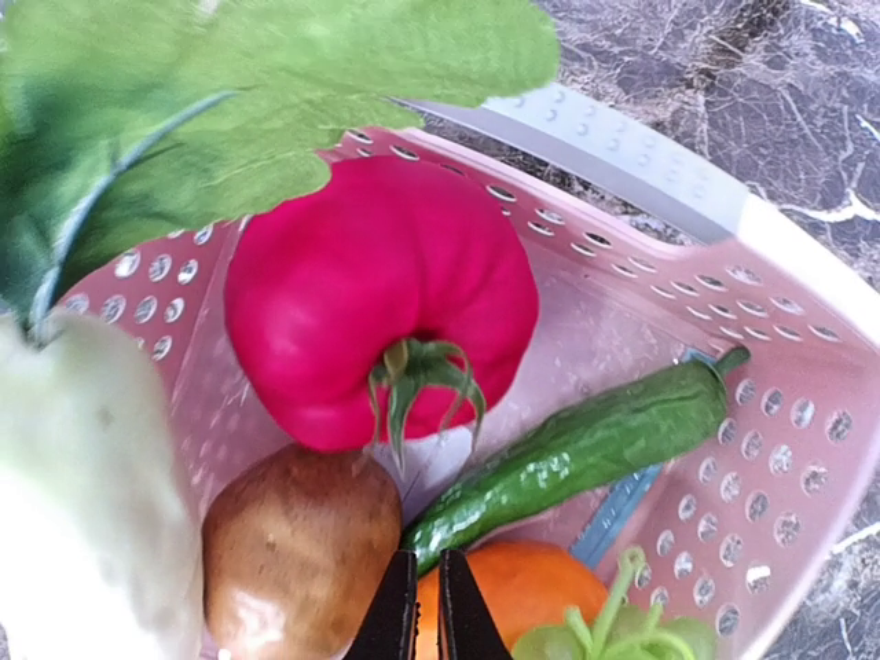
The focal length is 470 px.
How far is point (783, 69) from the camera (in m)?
0.14
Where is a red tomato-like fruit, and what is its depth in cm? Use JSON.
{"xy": [392, 274], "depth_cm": 9.0}
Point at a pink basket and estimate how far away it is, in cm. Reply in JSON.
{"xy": [737, 525], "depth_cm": 11.1}
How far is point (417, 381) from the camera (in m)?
0.10
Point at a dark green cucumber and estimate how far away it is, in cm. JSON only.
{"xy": [652, 420], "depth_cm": 13.0}
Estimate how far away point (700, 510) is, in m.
0.13
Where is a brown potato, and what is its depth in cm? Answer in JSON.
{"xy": [300, 535], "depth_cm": 12.0}
